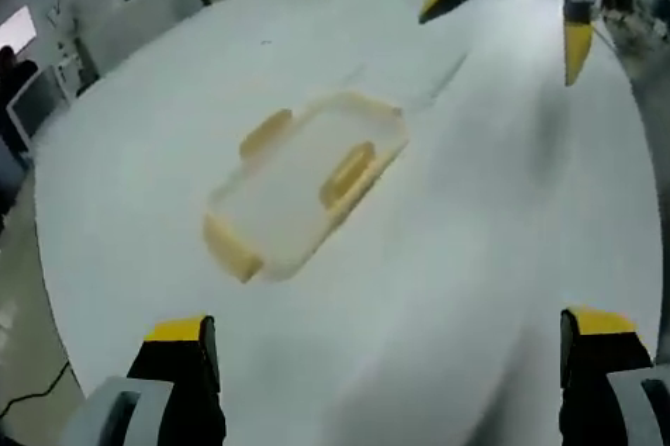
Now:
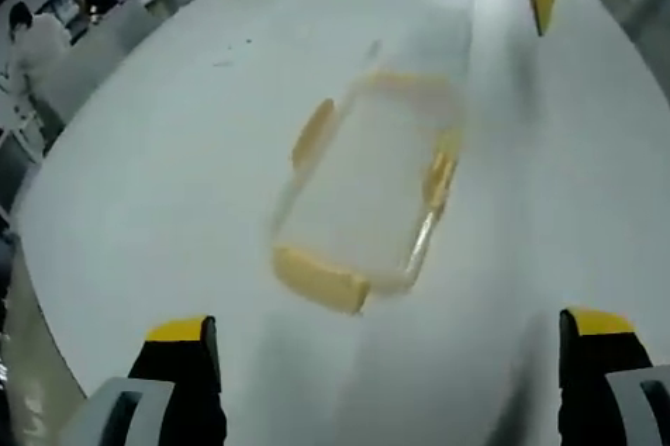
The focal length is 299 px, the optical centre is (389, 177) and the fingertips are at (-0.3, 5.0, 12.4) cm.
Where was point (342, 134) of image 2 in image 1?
[295, 140]
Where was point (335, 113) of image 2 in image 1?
[293, 121]
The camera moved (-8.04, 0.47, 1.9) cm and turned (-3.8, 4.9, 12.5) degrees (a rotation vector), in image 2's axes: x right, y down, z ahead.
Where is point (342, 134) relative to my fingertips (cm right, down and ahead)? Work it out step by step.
Match in image 1: (295, 140)
Lens distortion: small
With the camera's turn undone = (295, 140) rotated by (3.8, -4.9, -12.5) degrees = (257, 143)
Parallax in x = 257 − 342 = -85 px
Pixels from centre = 257 − 389 = -132 px
Depth = (focal length × move right − pixels from centre × move ahead) / parallax = (299 × (-8.04) − (-132) × 1.9) / (-85) = (-2403.96 − (-250.8)) / (-85) = -2153.16 / (-85) = 25.3 cm
Right of the camera = (x − centre x) × depth / focal length = (342 − 389) × 25.3 / 299 = -4.0 cm
Down from the camera = (y − centre y) × depth / focal length = (134 − 177) × 25.3 / 299 = -3.6 cm
From the fingertips = (right, down, depth) − fingertips = (-4.0, -3.6, 25.3) − (-0.3, 5.0, 12.4) = (-3.7, -8.6, 12.9) cm
Between the fingers? no
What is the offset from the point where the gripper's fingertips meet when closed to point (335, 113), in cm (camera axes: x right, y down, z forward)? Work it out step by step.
Match in image 1: (293, 121)
Lens distortion: small
With the camera's turn undone = (293, 121) rotated by (3.8, -4.9, -12.5) degrees = (250, 124)
Parallax in x = 250 − 335 = -85 px
Pixels from centre = 250 − 389 = -139 px
Depth = (focal length × move right − pixels from centre × move ahead) / parallax = (299 × (-8.04) − (-139) × 1.9) / (-85) = (-2403.96 − (-264.1)) / (-85) = -2139.86 / (-85) = 25.2 cm
Right of the camera = (x − centre x) × depth / focal length = (335 − 389) × 25.2 / 299 = -4.6 cm
Down from the camera = (y − centre y) × depth / focal length = (113 − 177) × 25.2 / 299 = -5.4 cm
From the fingertips = (right, down, depth) − fingertips = (-4.6, -5.4, 25.2) − (-0.3, 5.0, 12.4) = (-4.3, -10.4, 12.8) cm
Between the fingers? no
